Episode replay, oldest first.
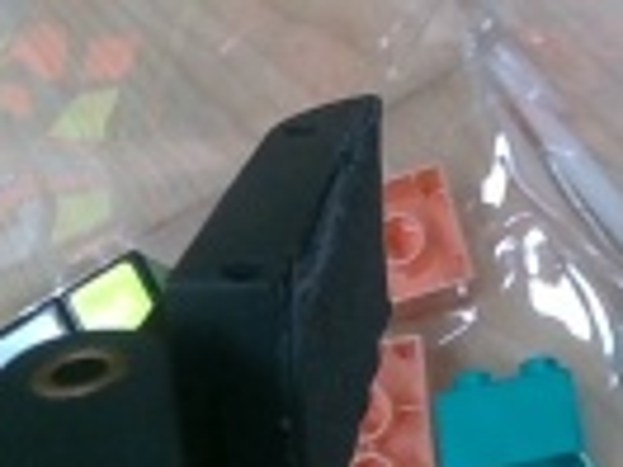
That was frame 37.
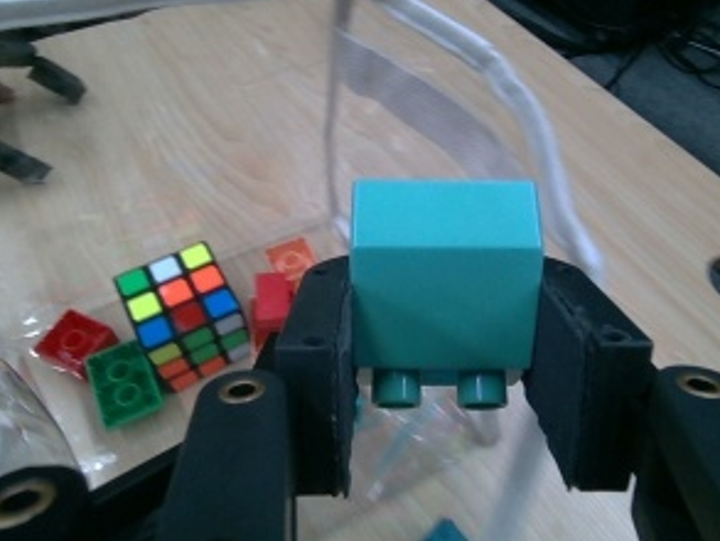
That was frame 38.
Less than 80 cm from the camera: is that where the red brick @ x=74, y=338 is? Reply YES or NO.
YES

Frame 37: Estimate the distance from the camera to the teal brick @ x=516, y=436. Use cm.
22.7

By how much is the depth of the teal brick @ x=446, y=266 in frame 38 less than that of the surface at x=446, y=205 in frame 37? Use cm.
16.2

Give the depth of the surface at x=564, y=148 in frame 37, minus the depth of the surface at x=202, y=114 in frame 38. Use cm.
-19.8

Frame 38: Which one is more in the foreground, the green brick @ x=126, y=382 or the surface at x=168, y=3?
surface at x=168, y=3

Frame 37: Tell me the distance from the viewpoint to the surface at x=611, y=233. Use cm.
26.4

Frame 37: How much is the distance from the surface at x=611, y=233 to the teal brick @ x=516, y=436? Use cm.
6.6

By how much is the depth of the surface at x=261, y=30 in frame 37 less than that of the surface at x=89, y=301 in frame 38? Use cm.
6.4

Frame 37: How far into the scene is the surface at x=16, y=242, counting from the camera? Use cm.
30.1

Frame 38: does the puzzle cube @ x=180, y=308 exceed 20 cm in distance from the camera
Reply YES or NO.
YES

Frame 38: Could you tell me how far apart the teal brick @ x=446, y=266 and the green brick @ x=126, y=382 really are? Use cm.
27.1

